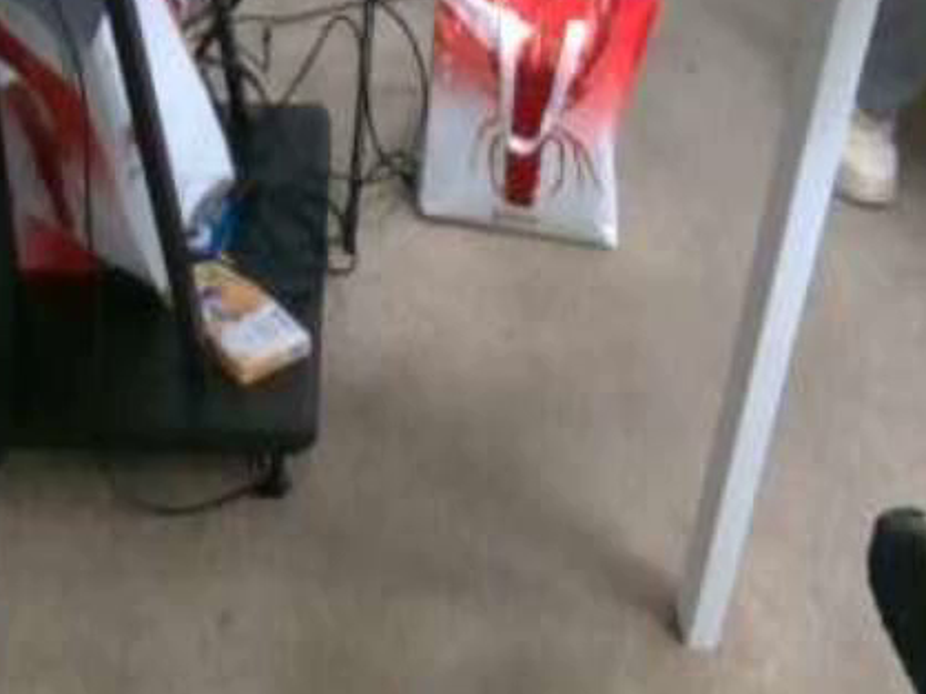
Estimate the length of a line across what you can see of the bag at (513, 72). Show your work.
True span ≈ 26.7 cm
Opposite edges: (433, 59), (629, 93)
Apparent span = √((629 - 433)² + (93 - 59)²) = 199 px
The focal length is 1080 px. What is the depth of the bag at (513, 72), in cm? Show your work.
Distance = focal length × true span / apparent span = 1080 × 26.7 / 199 = 144.9 cm
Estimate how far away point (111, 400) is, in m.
1.139
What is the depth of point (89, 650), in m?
1.004
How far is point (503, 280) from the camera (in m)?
1.479
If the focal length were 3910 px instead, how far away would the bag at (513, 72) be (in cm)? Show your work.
Distance = focal length × true span / apparent span = 3910 × 26.7 / 199 = 524.6 cm
